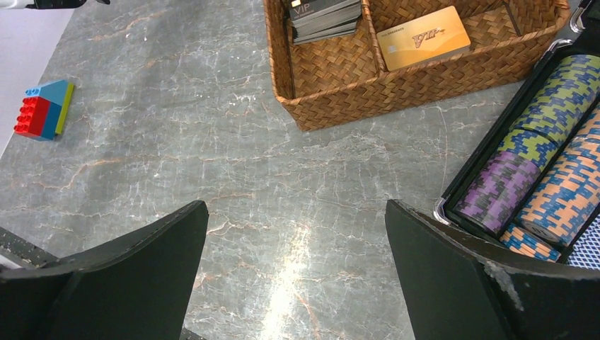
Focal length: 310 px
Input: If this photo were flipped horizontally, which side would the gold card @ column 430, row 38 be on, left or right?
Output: left
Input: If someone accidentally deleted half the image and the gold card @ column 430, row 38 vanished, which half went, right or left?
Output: right
